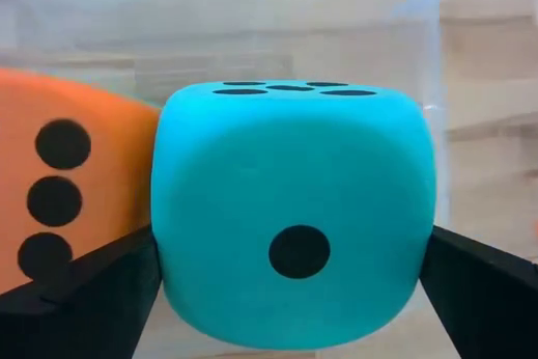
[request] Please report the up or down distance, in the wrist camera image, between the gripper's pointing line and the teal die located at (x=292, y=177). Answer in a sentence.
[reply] Nudge it 1 inch up.
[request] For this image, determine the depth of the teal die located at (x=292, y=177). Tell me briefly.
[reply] 3 inches or so.
